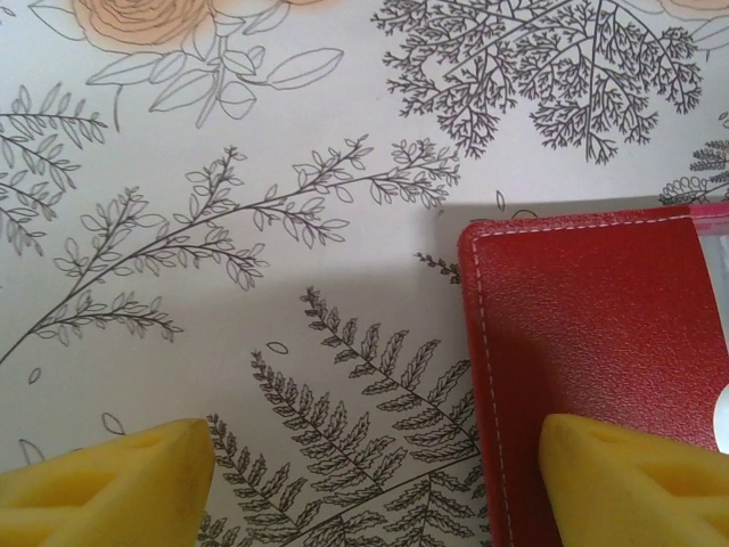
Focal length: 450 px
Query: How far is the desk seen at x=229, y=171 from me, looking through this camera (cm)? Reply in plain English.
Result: Seen from the camera, the desk seen at x=229, y=171 lies at a depth of 11cm.
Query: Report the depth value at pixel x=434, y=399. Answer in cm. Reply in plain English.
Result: Pixel x=434, y=399 is at a depth of 11cm.
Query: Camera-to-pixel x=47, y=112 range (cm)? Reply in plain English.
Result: The camera depth at pixel x=47, y=112 is 11cm.
